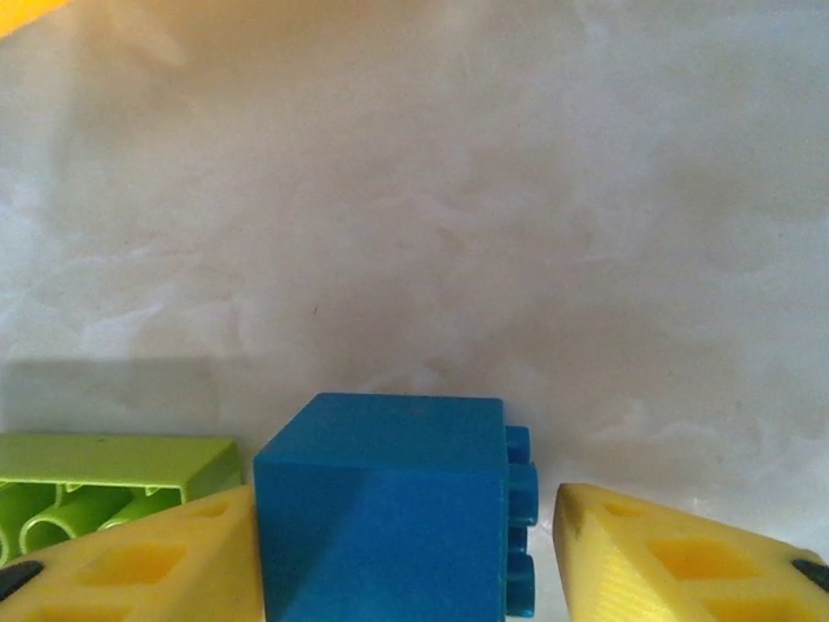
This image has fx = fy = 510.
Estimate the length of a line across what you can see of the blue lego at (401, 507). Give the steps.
Physical size ≈ 4.5 cm
Edges: (257, 507), (538, 507)
Size in pixels = 538 - 257 = 281 px
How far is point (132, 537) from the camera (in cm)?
7.0
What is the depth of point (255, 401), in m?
0.110
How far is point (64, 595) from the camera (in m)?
0.057
